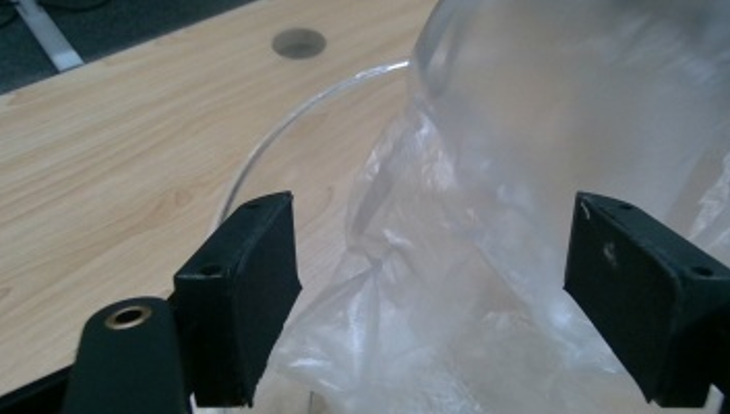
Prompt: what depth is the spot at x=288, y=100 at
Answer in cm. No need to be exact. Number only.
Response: 37

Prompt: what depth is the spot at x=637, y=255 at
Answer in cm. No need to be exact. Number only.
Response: 7

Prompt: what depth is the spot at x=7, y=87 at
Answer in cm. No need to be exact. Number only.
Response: 132

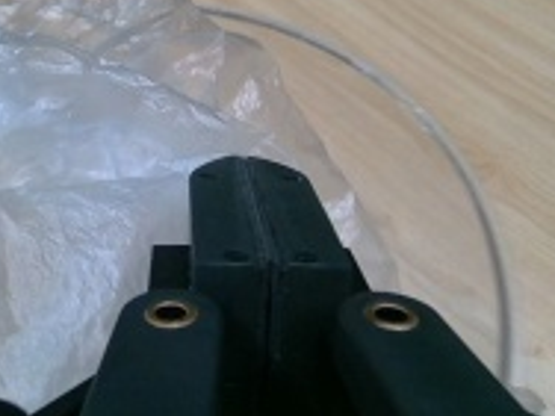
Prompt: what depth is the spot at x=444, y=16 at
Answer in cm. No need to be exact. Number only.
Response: 42

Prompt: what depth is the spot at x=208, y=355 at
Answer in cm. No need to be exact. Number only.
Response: 7

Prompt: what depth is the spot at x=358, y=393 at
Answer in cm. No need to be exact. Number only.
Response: 7

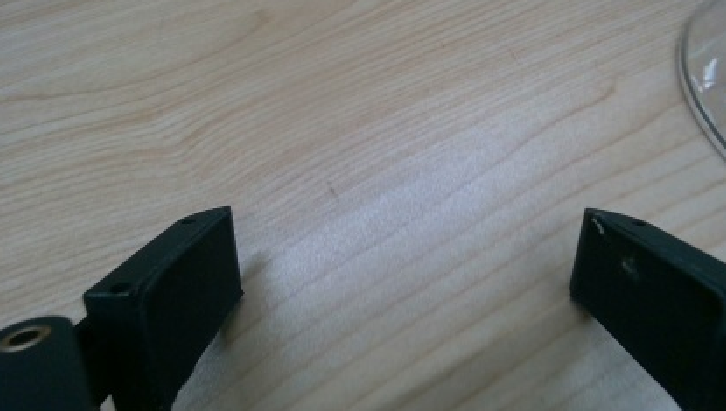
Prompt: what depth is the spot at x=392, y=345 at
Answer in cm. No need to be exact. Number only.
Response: 9

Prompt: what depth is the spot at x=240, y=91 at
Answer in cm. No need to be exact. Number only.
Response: 13

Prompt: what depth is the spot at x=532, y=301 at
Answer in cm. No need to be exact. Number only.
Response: 10

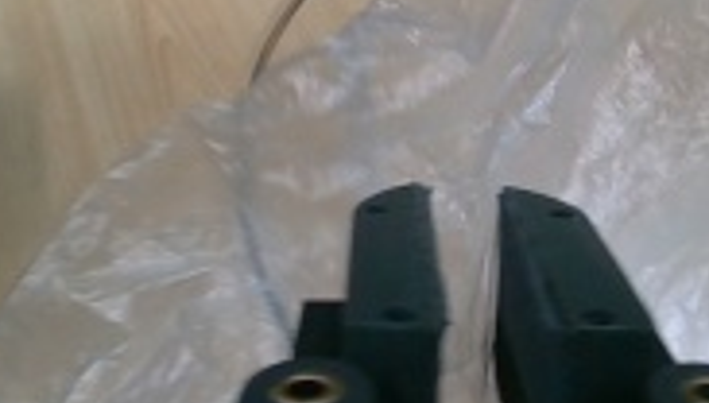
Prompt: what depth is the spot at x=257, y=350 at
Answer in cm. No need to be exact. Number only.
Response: 28

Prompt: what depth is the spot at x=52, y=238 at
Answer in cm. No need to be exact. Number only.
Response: 34

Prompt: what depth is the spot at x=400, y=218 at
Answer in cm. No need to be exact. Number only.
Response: 11

